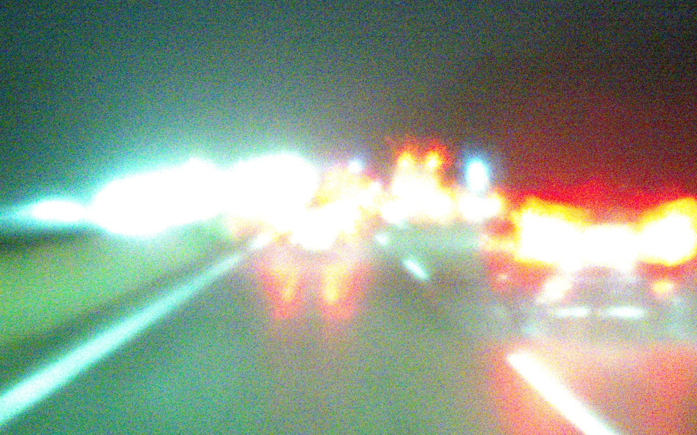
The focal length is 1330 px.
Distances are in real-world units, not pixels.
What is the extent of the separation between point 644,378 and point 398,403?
2424 mm

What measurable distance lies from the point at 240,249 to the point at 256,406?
1888cm

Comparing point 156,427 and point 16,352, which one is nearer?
point 156,427

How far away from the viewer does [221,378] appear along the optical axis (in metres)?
10.9

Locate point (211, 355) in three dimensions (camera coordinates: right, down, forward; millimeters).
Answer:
(-1283, 1286, 12489)

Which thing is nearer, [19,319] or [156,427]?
[156,427]

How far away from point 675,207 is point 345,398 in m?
4.51

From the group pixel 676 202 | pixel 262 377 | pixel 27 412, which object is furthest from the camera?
pixel 676 202

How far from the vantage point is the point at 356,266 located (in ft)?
94.3

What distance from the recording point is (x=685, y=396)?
10.1 meters

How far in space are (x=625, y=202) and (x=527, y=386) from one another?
3.27 m

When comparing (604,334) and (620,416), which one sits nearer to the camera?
(620,416)

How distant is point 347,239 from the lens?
28.6m

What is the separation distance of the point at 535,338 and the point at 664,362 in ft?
5.37

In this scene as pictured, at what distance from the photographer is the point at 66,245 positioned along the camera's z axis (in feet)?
54.2

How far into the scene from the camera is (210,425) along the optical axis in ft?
28.9

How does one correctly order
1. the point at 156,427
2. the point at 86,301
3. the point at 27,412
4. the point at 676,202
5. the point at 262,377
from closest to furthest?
the point at 156,427 < the point at 27,412 < the point at 262,377 < the point at 676,202 < the point at 86,301

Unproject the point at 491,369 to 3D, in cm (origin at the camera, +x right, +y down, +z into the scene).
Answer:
(128, 135, 1187)

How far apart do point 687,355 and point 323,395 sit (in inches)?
161

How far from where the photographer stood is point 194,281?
70.1 ft

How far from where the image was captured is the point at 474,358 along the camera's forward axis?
496 inches

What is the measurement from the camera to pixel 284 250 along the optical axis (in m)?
28.6

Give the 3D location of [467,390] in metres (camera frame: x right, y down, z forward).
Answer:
(0.94, 1.36, 10.51)
